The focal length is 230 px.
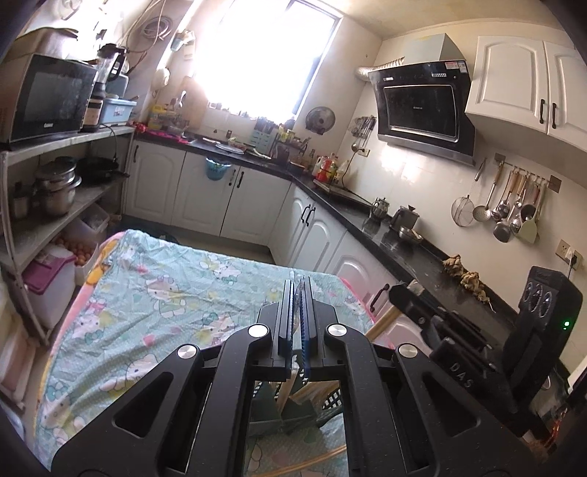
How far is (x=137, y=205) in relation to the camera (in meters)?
1.394

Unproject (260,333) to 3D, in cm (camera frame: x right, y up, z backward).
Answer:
(-1.2, -3.6, -7.5)

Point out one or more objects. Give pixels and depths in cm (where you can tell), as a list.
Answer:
- teal cartoon-print cloth (165, 294): 42.9 cm
- basket (327, 404): 27.6 cm
- black counter (422, 257)

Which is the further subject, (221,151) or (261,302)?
(221,151)

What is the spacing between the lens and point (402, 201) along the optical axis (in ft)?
4.564

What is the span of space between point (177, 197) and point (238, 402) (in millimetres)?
1683

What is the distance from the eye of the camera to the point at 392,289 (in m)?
0.170

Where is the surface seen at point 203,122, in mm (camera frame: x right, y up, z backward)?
(-810, 1013, -1760)

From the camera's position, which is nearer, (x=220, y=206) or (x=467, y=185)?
(x=467, y=185)

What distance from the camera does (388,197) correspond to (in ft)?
4.975

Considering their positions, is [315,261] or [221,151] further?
[221,151]

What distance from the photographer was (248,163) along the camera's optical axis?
5.054ft

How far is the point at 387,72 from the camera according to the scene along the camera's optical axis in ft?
3.779

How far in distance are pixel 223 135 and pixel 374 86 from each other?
1.370m

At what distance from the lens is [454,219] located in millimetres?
992

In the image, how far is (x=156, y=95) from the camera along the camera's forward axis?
4.696 ft

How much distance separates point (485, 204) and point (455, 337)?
1158mm

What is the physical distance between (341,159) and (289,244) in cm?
112.5
